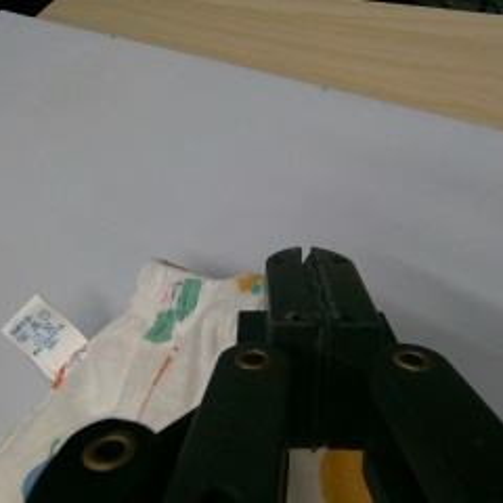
Is the breadth of the small white label smaller than 0.45 inches? (Y/N) N
How far back from the lens is the small white label in inches? ~6.9 inches
